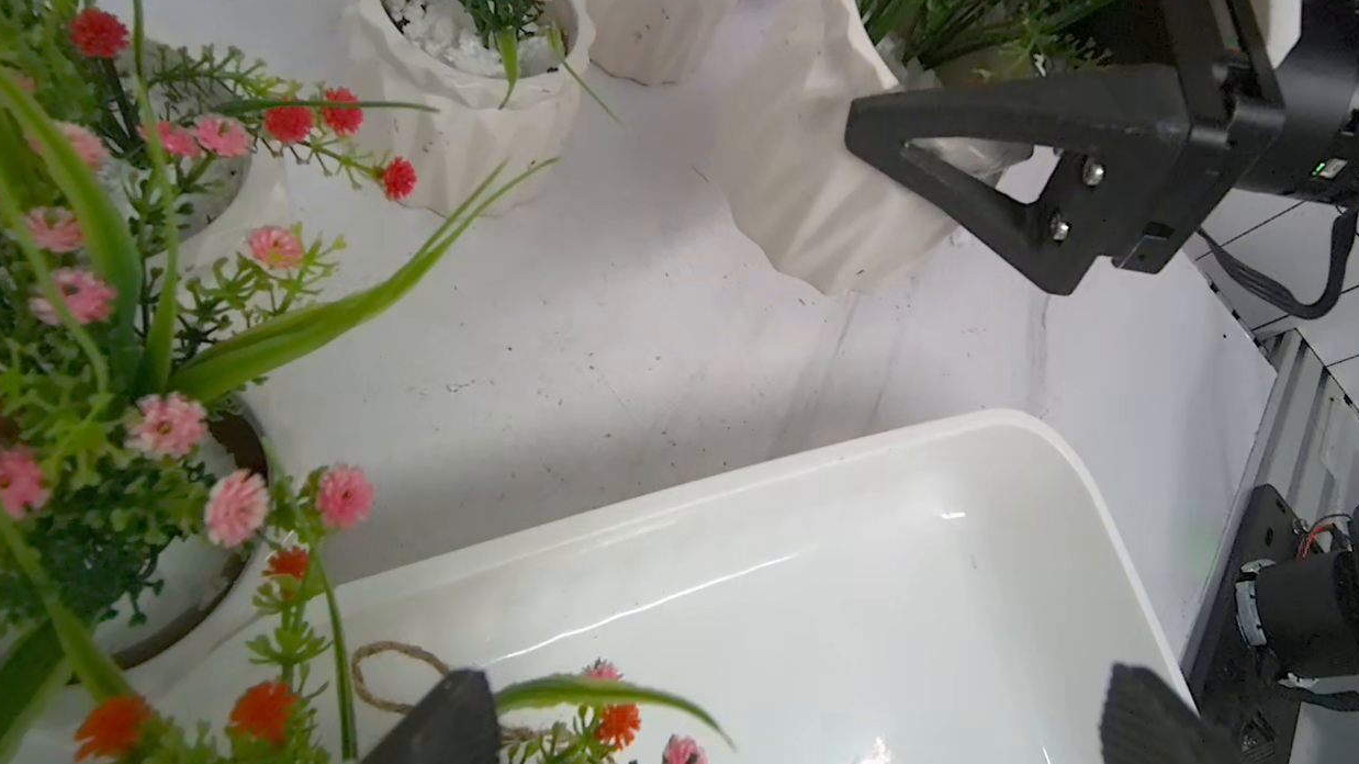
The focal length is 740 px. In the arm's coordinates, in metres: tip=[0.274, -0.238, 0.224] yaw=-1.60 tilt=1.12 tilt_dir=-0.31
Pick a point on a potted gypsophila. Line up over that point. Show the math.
Potted gypsophila: pixel (483, 134)
Spot straight below the gripper: (615, 731)
Offset right in the picture ≈ -0.049 m
Offset up in the picture ≈ 0.186 m
Picture right, in the arm's axes = (cos(yaw), sin(yaw)) = (cos(-1.60), sin(-1.60)) = (-0.029, -1.000)
Picture up, in the arm's axes = (-sin(yaw), cos(yaw)) = (1.000, -0.029)
Move = offset right · picture right + offset up · picture up = -0.049 · (-0.029, -1.000) + 0.186 · (1.000, -0.029) = (0.187, 0.044) m
Goal = tip + move = (0.274, -0.238) + (0.187, 0.044) = (0.461, -0.194) m
Length of the move = √(0.187² + 0.044²) = 0.192 m
Already lined up (within 0.02 m)? 0.192 ≥ 0.02, so no
